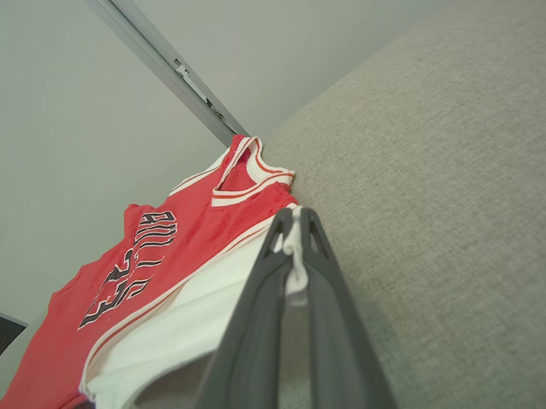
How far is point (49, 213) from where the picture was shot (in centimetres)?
75.3

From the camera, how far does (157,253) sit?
29.4 cm

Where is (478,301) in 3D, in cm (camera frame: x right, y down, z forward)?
(8.3, 4.0, 10.5)

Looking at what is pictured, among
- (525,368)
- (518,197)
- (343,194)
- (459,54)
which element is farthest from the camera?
(459,54)

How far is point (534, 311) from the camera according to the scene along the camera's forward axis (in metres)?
0.091

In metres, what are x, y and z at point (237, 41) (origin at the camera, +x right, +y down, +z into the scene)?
(-0.073, -0.337, 0.575)

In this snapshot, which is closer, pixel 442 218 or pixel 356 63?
pixel 442 218

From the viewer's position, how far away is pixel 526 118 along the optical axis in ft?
0.455

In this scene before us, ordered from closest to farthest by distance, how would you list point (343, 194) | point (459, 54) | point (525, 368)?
point (525, 368) < point (343, 194) < point (459, 54)

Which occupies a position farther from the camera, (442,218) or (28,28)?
(28,28)

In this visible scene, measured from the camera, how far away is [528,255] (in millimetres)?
102

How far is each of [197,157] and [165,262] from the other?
1.610ft

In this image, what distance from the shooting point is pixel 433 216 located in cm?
13.9

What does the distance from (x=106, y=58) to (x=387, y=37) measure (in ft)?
1.929

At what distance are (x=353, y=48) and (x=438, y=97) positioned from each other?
0.479m

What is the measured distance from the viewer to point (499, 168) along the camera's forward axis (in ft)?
0.431

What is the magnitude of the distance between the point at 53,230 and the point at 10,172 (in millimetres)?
179

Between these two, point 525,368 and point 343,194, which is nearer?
point 525,368

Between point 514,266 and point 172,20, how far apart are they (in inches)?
25.85

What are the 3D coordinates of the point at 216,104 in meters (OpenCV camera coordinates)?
(-0.128, -0.227, 0.645)

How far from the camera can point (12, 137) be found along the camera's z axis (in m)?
0.638

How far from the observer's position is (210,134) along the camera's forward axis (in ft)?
2.261

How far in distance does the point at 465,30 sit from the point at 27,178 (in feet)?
2.923
